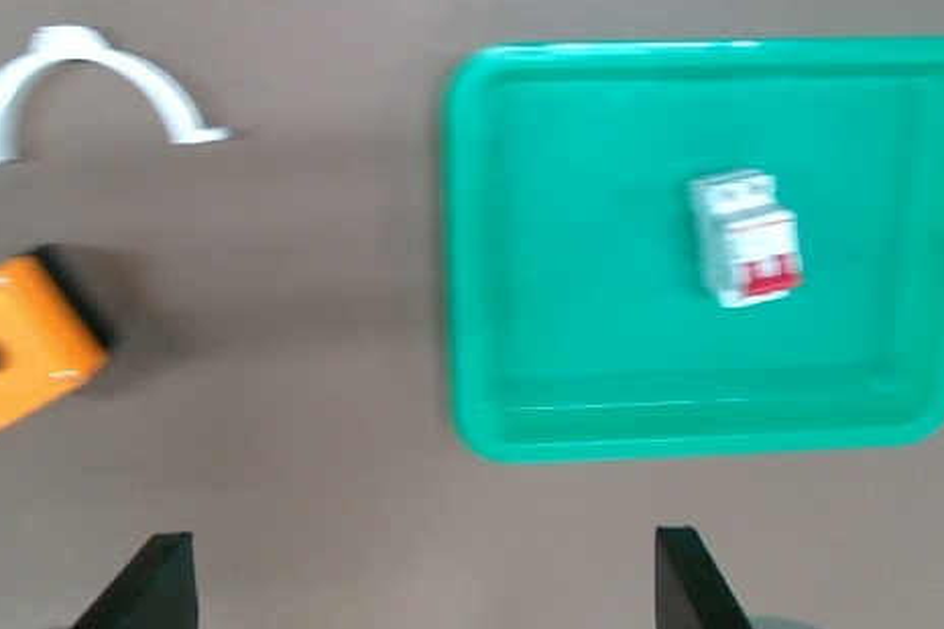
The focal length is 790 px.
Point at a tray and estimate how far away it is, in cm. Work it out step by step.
Pixel: (591, 345)
Edge pixels: (723, 42), (731, 451)
Apparent size = sqrt((731 - 723)^2 + (451 - 42)^2) = 409 px
Physical size ≈ 26.2 cm
Distance from the camera = focal length * physical size / apparent size = 790 * 26.2 / 409 = 50.6 cm
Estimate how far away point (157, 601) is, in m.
0.13
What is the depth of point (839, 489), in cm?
56.1
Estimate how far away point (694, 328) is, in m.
0.52
